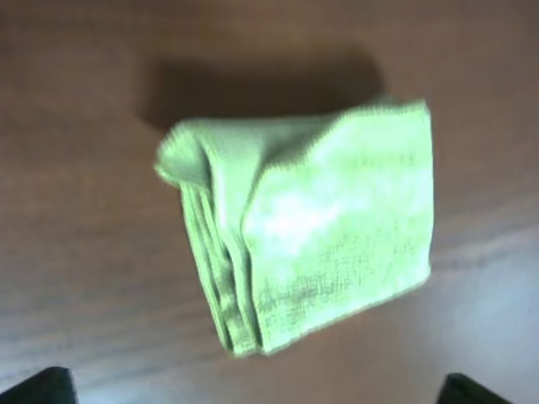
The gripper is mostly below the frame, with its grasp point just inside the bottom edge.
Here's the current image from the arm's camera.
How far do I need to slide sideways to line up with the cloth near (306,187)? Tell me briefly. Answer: 2.7 cm right, more or less.
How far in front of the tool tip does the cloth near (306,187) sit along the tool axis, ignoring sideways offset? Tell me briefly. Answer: About 12.8 cm, forward only.
